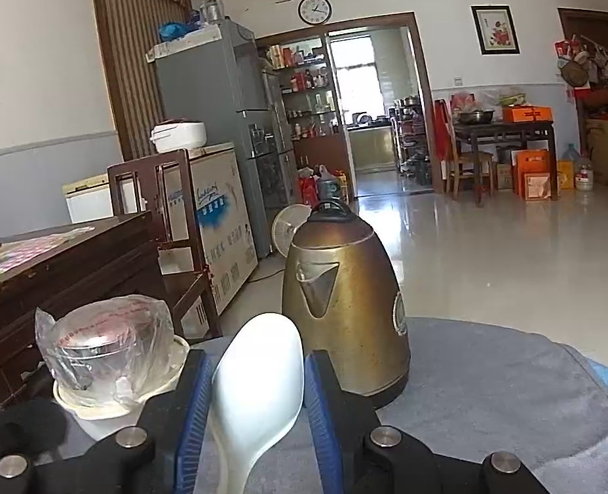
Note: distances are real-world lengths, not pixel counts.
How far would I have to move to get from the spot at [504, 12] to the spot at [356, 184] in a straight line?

Around 2.62 m

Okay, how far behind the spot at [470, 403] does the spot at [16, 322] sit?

Around 0.08 m

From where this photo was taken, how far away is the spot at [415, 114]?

Around 4.11 m

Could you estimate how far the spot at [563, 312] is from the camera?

Around 1.54 m

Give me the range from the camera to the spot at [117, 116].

Around 2.16 m

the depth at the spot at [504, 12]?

Around 3.37 m

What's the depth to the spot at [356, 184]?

Around 4.43 m

